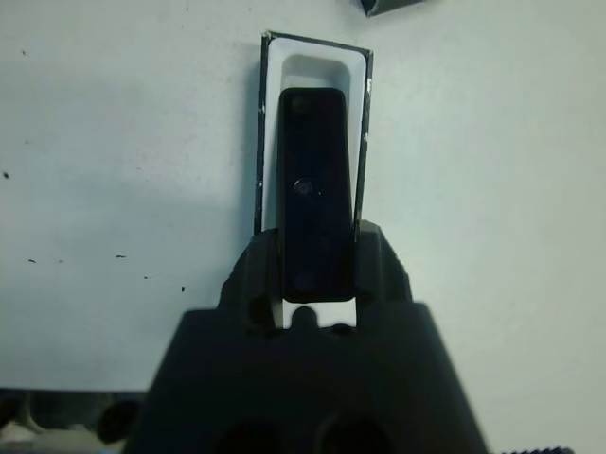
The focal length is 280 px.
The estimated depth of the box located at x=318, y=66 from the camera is twelve centimetres.
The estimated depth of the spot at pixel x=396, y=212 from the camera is sixteen centimetres.
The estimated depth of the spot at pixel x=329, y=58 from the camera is twelve centimetres.
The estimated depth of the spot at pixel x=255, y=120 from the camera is fourteen centimetres.
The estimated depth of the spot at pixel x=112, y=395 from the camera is fourteen centimetres.
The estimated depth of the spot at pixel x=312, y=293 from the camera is ten centimetres.
